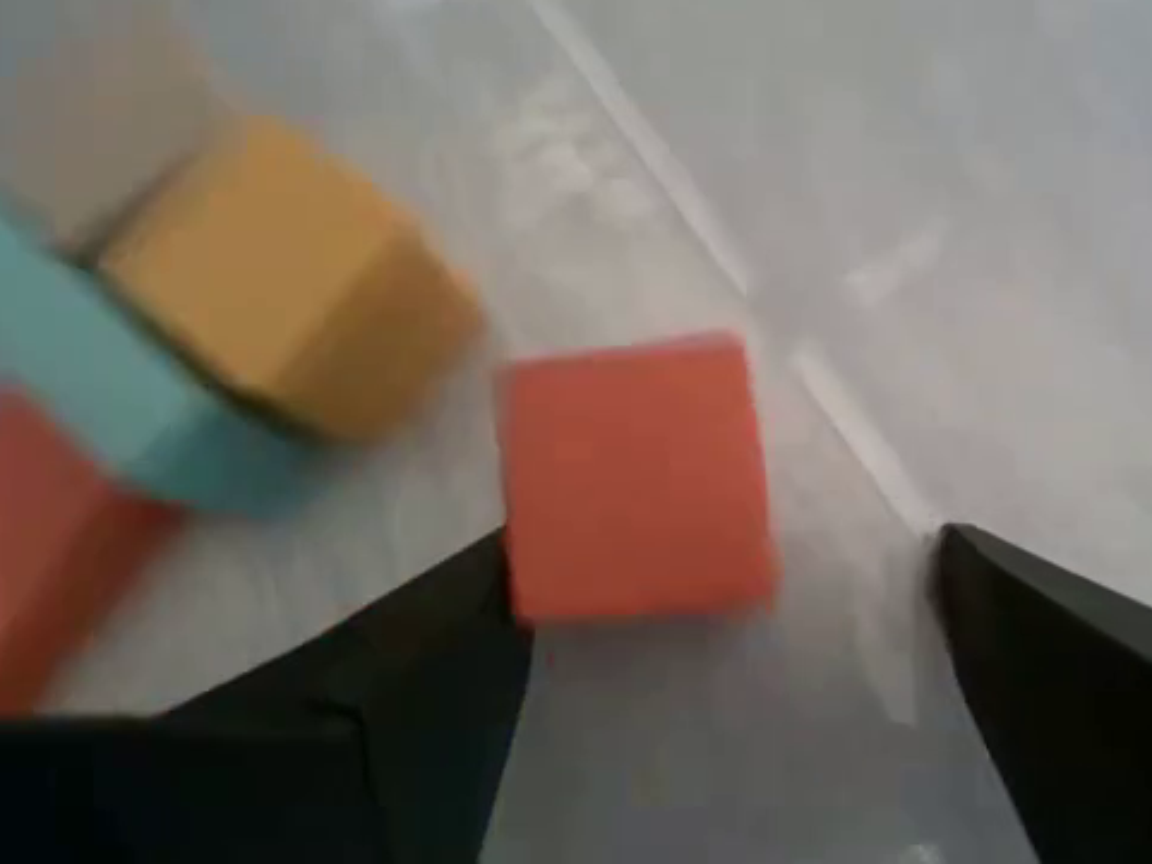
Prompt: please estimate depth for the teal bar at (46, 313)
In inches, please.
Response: 4.0in

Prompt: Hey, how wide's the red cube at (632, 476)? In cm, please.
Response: 2.9cm

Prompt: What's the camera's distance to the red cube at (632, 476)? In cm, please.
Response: 8.7cm

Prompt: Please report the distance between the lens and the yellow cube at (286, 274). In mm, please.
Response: 98mm

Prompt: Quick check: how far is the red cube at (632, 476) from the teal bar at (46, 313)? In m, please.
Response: 0.081m

